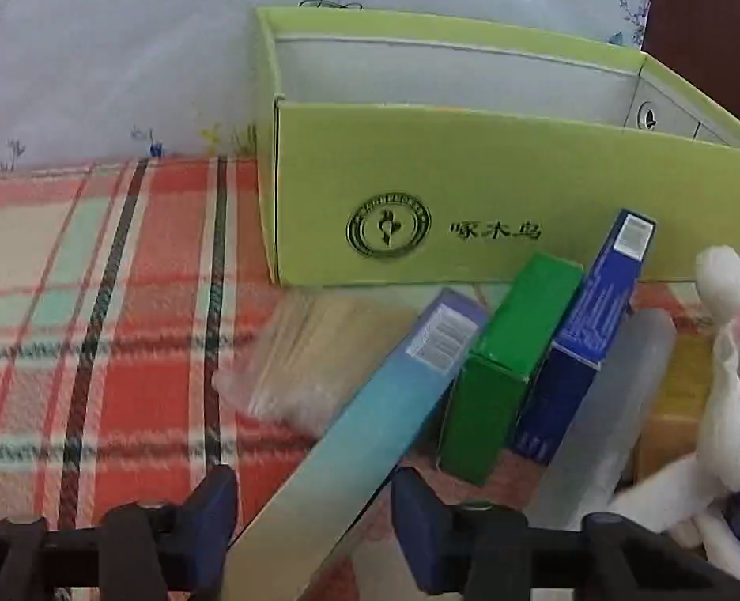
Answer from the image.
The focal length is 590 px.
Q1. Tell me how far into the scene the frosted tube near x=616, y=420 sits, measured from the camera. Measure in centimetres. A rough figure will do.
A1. 17 centimetres

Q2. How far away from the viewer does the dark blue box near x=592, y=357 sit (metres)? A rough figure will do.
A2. 0.17 metres

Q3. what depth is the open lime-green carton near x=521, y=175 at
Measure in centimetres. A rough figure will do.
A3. 24 centimetres

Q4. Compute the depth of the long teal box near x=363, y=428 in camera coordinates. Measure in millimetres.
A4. 157 millimetres

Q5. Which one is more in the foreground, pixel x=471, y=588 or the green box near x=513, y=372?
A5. pixel x=471, y=588

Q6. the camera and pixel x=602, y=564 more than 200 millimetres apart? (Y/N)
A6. N

